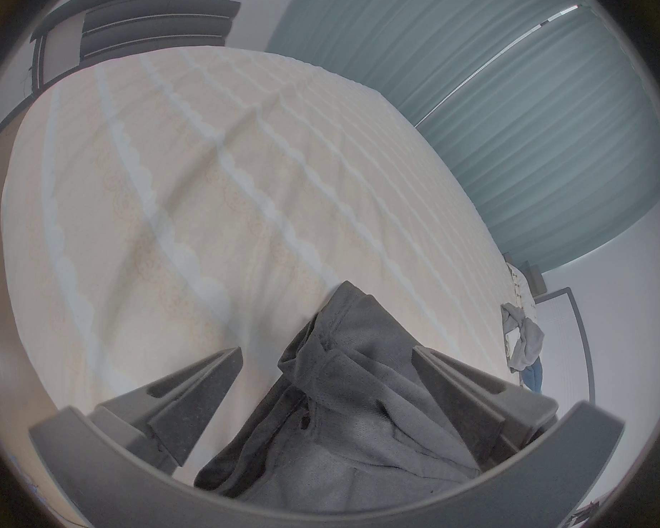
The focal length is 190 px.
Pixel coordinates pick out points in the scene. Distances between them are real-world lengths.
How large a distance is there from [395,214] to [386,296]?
0.136 metres

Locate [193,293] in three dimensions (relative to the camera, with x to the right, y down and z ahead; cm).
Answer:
(-8.2, 1.8, 9.4)

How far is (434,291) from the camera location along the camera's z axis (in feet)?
0.807

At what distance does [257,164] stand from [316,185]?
65mm

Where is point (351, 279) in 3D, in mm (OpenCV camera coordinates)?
(20, 14, 167)

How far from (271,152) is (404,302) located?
219mm

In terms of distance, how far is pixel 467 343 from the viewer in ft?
0.853

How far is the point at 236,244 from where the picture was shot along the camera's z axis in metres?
0.120

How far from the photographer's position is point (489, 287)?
1.542 feet

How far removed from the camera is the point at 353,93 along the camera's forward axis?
490mm

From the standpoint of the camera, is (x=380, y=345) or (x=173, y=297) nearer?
(x=173, y=297)

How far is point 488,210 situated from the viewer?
3.813 ft

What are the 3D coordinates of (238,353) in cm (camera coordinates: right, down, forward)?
(-4.9, 4.8, 8.6)

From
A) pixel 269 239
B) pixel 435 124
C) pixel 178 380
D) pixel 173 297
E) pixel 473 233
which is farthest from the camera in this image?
pixel 435 124

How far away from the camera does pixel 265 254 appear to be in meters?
0.130

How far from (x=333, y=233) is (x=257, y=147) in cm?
12.0

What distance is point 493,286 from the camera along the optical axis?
51.7cm

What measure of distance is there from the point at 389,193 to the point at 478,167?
1372 millimetres

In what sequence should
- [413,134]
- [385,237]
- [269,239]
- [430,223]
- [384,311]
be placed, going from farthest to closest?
[413,134], [430,223], [385,237], [384,311], [269,239]

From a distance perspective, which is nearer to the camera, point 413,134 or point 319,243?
point 319,243

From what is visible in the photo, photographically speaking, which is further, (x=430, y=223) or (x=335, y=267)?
(x=430, y=223)

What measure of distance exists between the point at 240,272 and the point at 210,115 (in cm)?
18.3

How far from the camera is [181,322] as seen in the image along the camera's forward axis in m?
0.085
